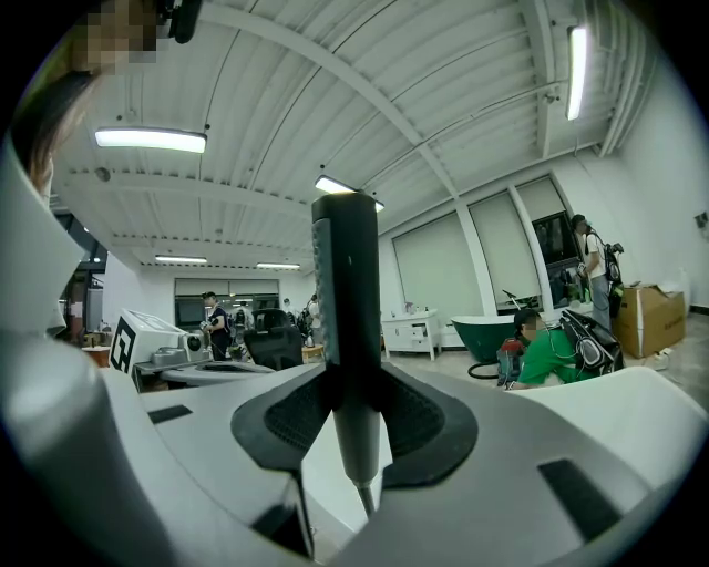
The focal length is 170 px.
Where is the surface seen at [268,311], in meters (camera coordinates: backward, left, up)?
(-1.142, 0.656, -0.220)

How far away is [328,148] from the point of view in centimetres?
169.4

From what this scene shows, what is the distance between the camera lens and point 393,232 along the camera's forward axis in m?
3.828

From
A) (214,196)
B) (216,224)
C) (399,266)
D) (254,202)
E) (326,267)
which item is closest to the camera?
(326,267)

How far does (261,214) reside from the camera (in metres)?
2.660

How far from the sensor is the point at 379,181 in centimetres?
240.6

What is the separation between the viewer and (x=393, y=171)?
7.250 ft

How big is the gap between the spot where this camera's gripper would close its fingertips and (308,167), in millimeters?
2485

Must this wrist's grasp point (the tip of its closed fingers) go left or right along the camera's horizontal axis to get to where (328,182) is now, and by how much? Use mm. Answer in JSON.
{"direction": "left", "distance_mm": 342}

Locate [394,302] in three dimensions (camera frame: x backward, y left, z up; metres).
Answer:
(-3.763, -0.866, -0.480)

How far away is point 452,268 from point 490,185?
1720 millimetres

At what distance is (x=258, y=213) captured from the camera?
2.610 meters

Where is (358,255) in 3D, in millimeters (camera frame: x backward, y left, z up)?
(-70, 0, 11)

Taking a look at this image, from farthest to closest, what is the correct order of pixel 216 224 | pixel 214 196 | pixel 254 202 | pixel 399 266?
pixel 399 266, pixel 216 224, pixel 254 202, pixel 214 196

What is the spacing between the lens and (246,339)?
1132 millimetres

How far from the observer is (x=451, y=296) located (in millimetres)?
2966

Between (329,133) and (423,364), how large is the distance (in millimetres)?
3453

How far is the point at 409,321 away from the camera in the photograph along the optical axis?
2876 mm

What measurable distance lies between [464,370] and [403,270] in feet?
7.763

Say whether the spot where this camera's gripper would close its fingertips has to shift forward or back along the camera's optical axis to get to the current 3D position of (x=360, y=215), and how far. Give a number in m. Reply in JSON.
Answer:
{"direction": "back", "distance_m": 0.037}

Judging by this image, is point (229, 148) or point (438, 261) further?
point (438, 261)

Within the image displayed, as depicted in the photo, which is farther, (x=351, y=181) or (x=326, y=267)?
(x=351, y=181)

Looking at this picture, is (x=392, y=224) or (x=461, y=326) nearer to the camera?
(x=461, y=326)

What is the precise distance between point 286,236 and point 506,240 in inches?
175.21

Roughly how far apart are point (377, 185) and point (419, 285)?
214.7 cm

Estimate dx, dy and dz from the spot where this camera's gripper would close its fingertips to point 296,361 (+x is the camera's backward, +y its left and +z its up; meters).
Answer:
(-1.062, 0.460, -0.558)

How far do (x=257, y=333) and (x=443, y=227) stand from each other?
349.1 cm
